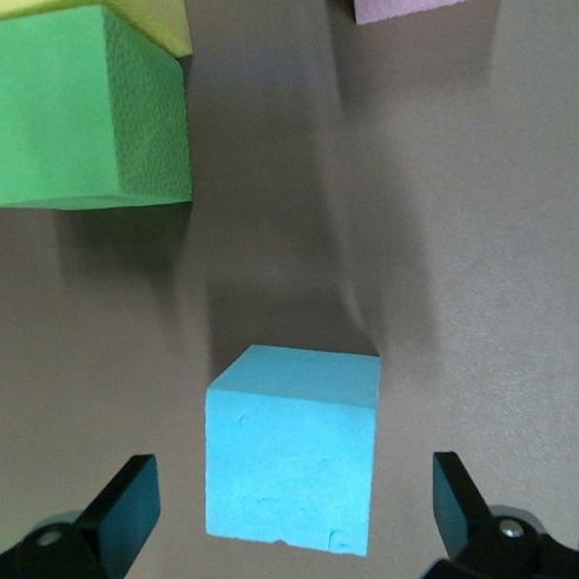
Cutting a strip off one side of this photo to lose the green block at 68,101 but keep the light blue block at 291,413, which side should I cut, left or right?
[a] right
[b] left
b
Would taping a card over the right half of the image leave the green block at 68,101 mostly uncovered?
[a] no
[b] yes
b
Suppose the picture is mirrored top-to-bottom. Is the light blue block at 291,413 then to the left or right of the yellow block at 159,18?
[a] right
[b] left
a
